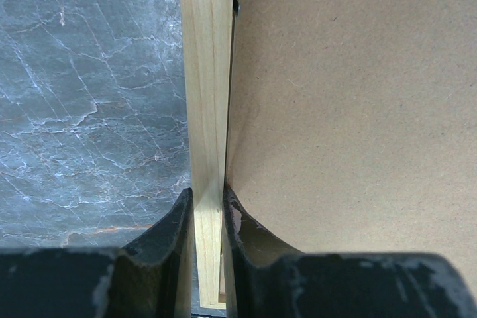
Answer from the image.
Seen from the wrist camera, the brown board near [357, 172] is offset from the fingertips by 7 centimetres to the right.
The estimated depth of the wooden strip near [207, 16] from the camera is 9 centimetres.
